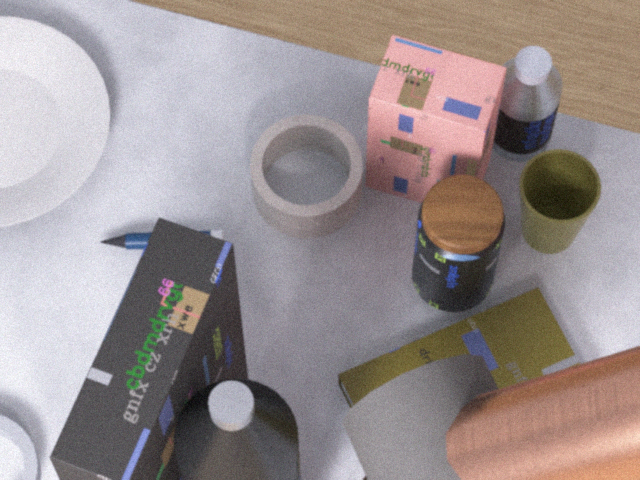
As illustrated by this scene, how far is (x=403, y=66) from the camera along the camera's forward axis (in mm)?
1538

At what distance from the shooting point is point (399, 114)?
153.6 centimetres

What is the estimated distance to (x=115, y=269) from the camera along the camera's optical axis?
165.1 cm

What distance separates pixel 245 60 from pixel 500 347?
14.12 inches

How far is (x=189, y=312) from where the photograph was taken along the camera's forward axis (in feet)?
4.343

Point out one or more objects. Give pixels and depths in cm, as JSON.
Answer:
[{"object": "cup", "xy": [556, 197], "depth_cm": 165.6}]

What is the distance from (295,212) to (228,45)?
0.203 metres

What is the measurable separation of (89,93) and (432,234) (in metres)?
0.370

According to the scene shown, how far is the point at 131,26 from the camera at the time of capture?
1.745 m

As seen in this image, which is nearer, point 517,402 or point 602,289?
point 517,402

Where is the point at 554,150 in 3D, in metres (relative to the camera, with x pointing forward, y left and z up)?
(1.596, -0.195, 0.075)

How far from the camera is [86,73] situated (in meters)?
1.706

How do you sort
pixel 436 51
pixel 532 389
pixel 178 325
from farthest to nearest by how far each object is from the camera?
pixel 436 51
pixel 178 325
pixel 532 389

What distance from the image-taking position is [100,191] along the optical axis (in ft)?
5.511

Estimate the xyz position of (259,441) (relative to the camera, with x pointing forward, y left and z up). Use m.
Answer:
(1.306, 0.041, -0.137)

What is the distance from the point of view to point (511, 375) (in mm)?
1587

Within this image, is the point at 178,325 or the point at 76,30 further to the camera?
the point at 76,30

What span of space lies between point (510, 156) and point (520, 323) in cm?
16.3
